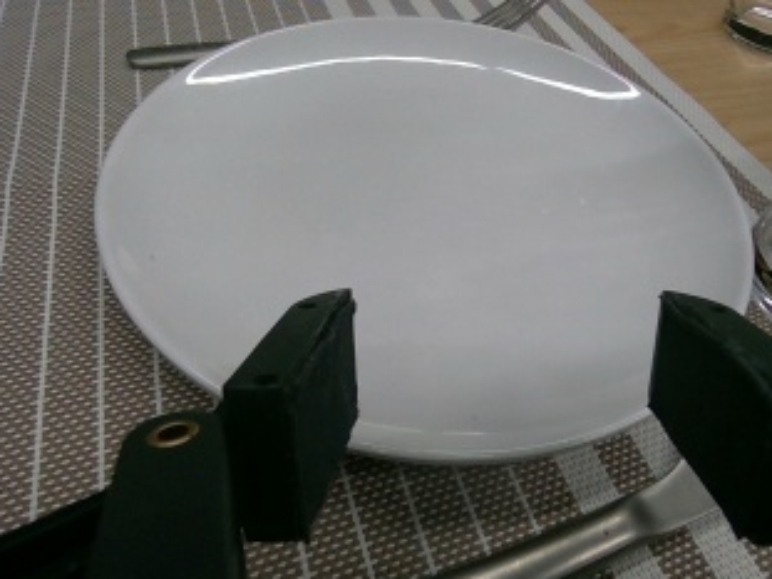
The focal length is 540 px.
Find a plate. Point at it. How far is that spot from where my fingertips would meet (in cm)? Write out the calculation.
Where the fingertips would meet: at (503, 331), depth ~ 11.2 cm
Plate: at (423, 224), depth ~ 17.6 cm
Forward = object depth - fingertip depth = 17.6 - 11.2 = 6.4 cm
Right of the fingertips ~ -2.0 cm
Down from the fingertips ~ -3.1 cm
Total distance = sqrt(forward**2 + right**2 + down**2) = sqrt(6.4**2 + (-2.0)**2 + (-3.1)**2) = 7.4 cm
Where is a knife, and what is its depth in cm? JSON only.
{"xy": [619, 523], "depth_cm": 12.2}
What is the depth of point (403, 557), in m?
0.118
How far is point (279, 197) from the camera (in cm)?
17.5
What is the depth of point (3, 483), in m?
0.117
